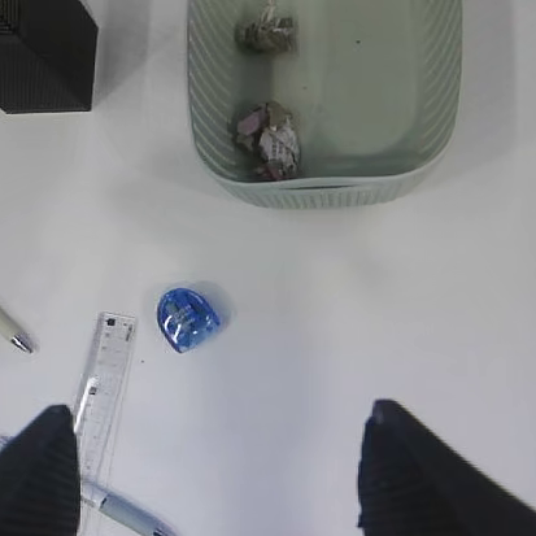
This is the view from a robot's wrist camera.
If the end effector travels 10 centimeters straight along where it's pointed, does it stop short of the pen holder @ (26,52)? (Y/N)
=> Y
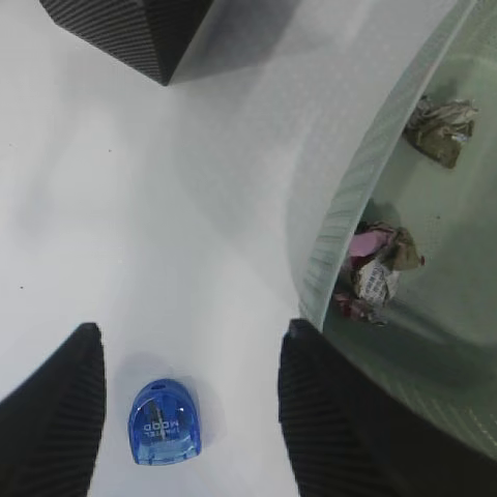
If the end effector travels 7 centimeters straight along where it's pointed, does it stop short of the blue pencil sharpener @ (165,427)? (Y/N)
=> Y
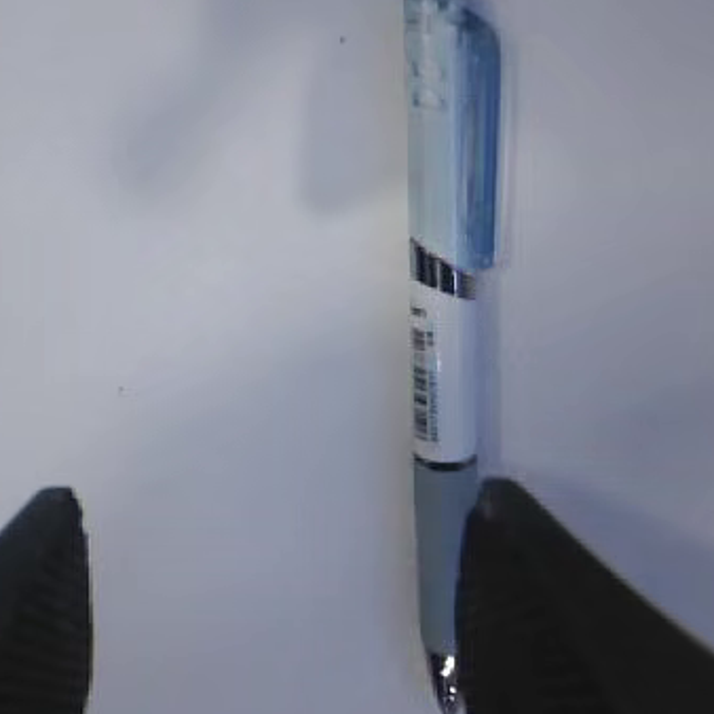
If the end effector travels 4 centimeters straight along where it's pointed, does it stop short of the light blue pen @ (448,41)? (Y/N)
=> Y
